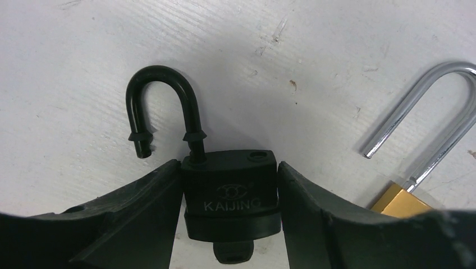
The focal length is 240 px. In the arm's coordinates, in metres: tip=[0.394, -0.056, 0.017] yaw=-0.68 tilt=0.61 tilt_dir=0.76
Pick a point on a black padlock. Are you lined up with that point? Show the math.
Black padlock: pixel (228, 177)
Spot straight below the gripper: (228, 164)
Gap right in the image ≈ -0.001 m
Gap up in the image ≈ 0.002 m
Image right, in the arm's axes = (cos(yaw), sin(yaw)) = (cos(-0.68), sin(-0.68)) = (0.778, -0.629)
Image up, in the arm's axes = (-sin(yaw), cos(yaw)) = (0.629, 0.778)
Move = gap right × image right + gap up × image up = -0.001 × (0.778, -0.629) + 0.002 × (0.629, 0.778) = (0.000, 0.002) m
Target = tip + move = (0.394, -0.056) + (0.000, 0.002) = (0.394, -0.054) m
Length of the move = √(0.000² + 0.002²) = 0.002 m
Lined up (within 0.02 m)? 0.002 < 0.02, so yes
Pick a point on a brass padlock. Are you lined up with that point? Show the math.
Brass padlock: pixel (399, 204)
Spot straight below the gripper: (228, 164)
Gap right in the image ≈ 0.112 m
Gap up in the image ≈ -0.029 m
Image right, in the arm's axes = (cos(yaw), sin(yaw)) = (cos(-0.68), sin(-0.68)) = (0.778, -0.629)
Image up, in the arm's axes = (-sin(yaw), cos(yaw)) = (0.629, 0.778)
Move = gap right × image right + gap up × image up = 0.112 × (0.778, -0.629) + (-0.029) × (0.629, 0.778) = (0.069, -0.093) m
Target = tip + move = (0.394, -0.056) + (0.069, -0.093) = (0.463, -0.149) m
Length of the move = √(0.069² + (-0.093)²) = 0.116 m
Lined up (within 0.02 m)? 0.116 ≥ 0.02, so no
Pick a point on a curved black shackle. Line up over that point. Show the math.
Curved black shackle: pixel (154, 73)
Spot straight below the gripper: (228, 164)
Gap right in the image ≈ -0.039 m
Gap up in the image ≈ 0.055 m
Image right, in the arm's axes = (cos(yaw), sin(yaw)) = (cos(-0.68), sin(-0.68)) = (0.778, -0.629)
Image up, in the arm's axes = (-sin(yaw), cos(yaw)) = (0.629, 0.778)
Move = gap right × image right + gap up × image up = -0.039 × (0.778, -0.629) + 0.055 × (0.629, 0.778) = (0.004, 0.067) m
Target = tip + move = (0.394, -0.056) + (0.004, 0.067) = (0.398, 0.011) m
Length of the move = √(0.004² + 0.067²) = 0.067 m
Lined up already (within 0.02 m)? 0.067 ≥ 0.02, so no
